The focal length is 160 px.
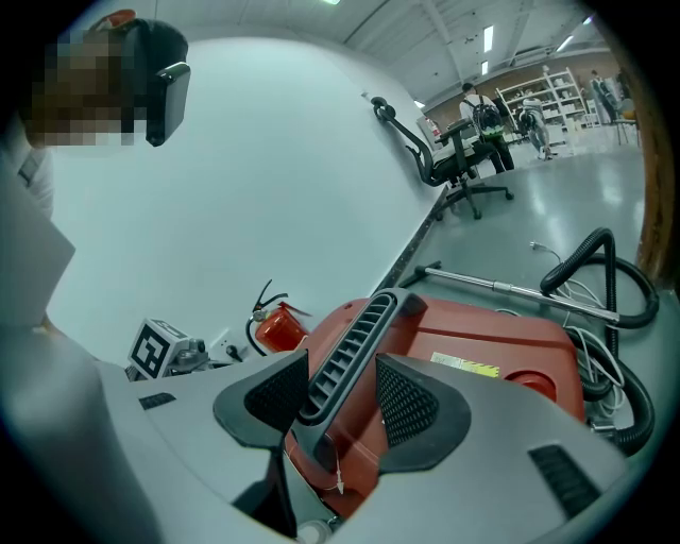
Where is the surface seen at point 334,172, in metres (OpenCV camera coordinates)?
(-0.046, -0.491, 0.728)

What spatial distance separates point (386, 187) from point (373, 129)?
52.6 centimetres

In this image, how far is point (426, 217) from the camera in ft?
4.05

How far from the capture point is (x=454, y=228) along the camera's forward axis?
1.01 meters

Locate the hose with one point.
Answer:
(611, 275)

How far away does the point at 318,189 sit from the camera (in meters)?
0.67

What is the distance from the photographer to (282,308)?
0.46m

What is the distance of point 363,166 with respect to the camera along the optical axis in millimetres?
856

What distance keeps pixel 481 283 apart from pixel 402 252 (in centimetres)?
53.4

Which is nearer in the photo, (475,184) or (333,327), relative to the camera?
(333,327)

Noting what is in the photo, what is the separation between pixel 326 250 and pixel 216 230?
0.42 metres

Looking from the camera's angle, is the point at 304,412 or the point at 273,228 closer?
the point at 304,412

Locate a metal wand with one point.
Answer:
(499, 284)

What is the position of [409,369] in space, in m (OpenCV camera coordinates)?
(0.037, 0.055, 0.079)

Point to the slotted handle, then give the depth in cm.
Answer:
(345, 357), 10.1 cm

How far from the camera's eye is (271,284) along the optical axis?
53.5 centimetres

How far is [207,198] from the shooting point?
0.42 meters

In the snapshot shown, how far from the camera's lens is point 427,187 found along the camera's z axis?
4.447 ft

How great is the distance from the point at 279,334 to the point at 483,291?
0.74 meters

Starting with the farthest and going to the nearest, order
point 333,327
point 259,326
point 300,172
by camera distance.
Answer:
1. point 300,172
2. point 259,326
3. point 333,327
